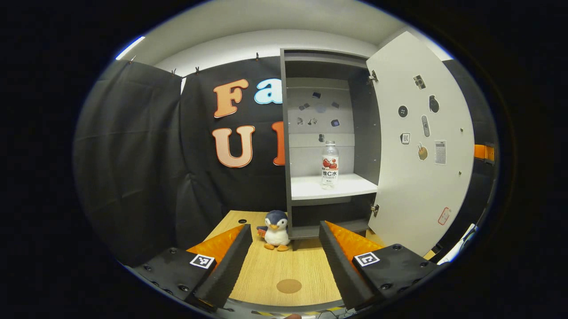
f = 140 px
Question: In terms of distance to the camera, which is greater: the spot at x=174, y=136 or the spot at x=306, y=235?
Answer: The spot at x=174, y=136.

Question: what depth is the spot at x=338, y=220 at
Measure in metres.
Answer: 0.592 m.

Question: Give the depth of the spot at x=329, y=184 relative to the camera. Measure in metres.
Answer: 0.549 m.

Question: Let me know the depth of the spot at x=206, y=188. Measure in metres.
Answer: 1.056 m.

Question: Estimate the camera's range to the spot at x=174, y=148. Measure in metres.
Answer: 0.892 m.

